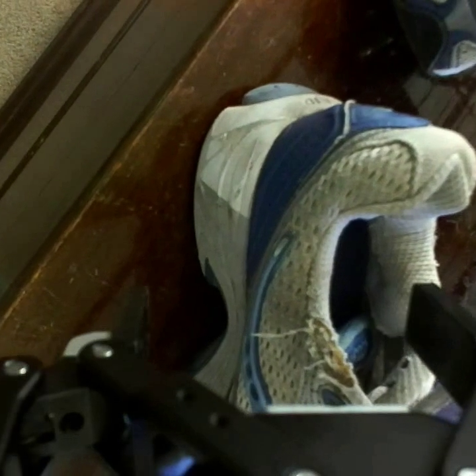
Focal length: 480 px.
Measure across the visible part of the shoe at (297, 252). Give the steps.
Physical size ≈ 10.4 cm
Edge pixels: (195, 231), (438, 283)
Size in the image = √((438 - 195)² + (283 - 231)²) = 249 px
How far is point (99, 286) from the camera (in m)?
0.225
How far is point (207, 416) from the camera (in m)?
0.085
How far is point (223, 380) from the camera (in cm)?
22.2
